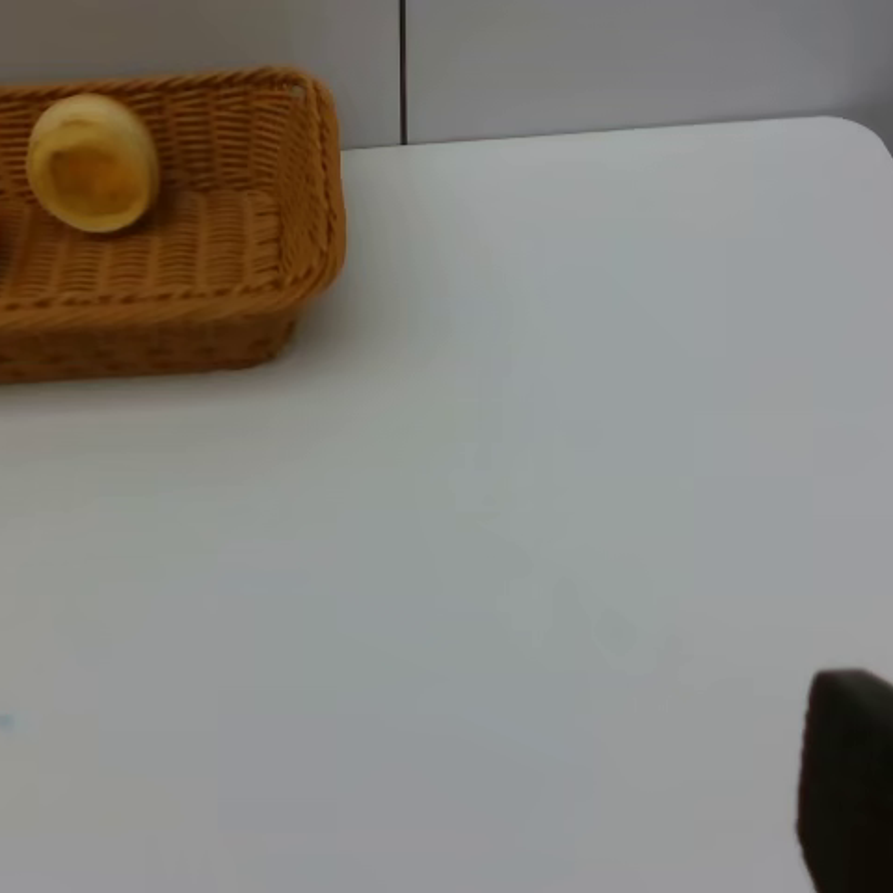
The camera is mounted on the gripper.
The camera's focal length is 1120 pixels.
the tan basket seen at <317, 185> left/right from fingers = left: 0.012 m
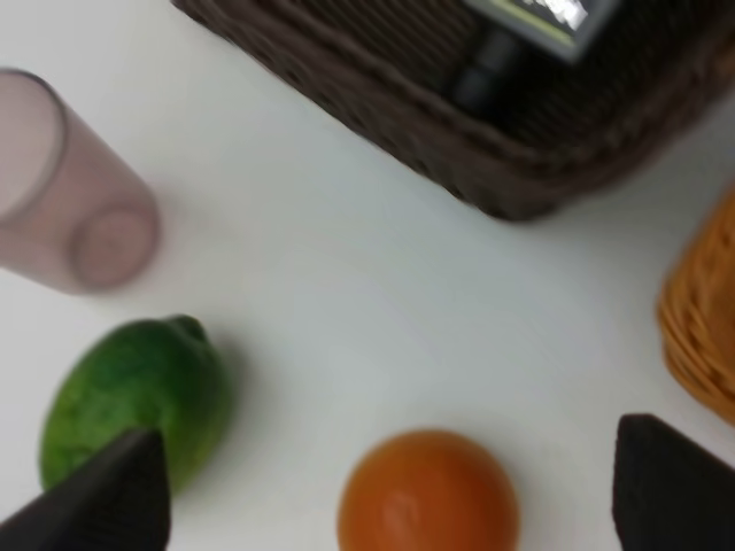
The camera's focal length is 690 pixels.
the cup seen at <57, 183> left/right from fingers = left: 0.122 m
